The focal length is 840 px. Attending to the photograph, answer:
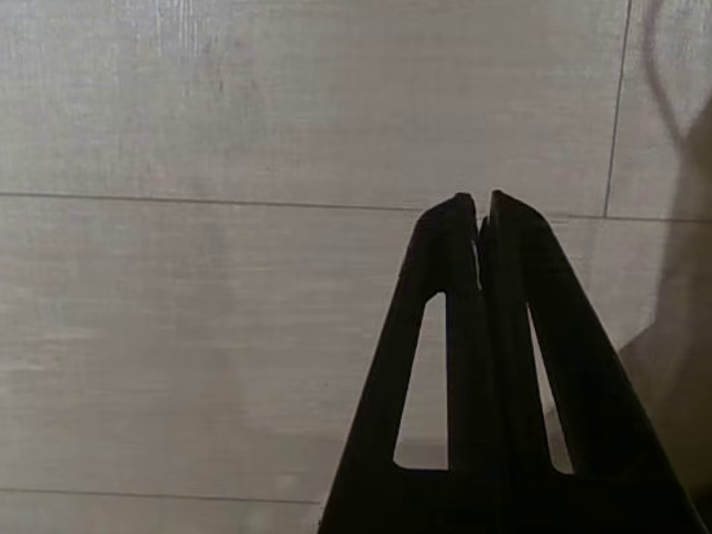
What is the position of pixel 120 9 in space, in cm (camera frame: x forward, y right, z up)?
(45.4, -12.4, 13.8)

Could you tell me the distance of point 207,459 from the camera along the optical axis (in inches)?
21.34

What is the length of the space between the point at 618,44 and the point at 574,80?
0.097ft

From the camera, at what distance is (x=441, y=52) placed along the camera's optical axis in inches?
17.66

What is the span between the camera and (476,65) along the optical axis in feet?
1.476

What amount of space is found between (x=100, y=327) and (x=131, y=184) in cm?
9.3

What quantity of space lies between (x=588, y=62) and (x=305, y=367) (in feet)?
0.792

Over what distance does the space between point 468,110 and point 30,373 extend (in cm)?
31.1

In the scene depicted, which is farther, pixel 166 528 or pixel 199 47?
pixel 166 528

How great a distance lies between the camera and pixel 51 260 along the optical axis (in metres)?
0.504

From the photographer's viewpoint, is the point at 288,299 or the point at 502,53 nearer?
the point at 502,53

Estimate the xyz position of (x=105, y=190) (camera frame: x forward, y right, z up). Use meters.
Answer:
(0.488, -0.141, 0.044)

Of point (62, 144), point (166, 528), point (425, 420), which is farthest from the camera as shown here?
point (166, 528)

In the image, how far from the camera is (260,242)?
1.611 feet

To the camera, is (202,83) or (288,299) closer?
(202,83)

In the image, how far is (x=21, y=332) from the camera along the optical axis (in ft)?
1.711

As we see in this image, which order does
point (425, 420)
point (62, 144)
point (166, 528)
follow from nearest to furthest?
1. point (62, 144)
2. point (425, 420)
3. point (166, 528)

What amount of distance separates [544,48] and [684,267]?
151mm

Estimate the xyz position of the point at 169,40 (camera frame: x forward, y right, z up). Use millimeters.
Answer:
(457, -99, 122)

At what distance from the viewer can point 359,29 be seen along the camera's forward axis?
17.64 inches

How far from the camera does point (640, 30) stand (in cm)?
43.7

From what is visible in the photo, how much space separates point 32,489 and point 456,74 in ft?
1.239

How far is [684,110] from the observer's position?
1.475ft
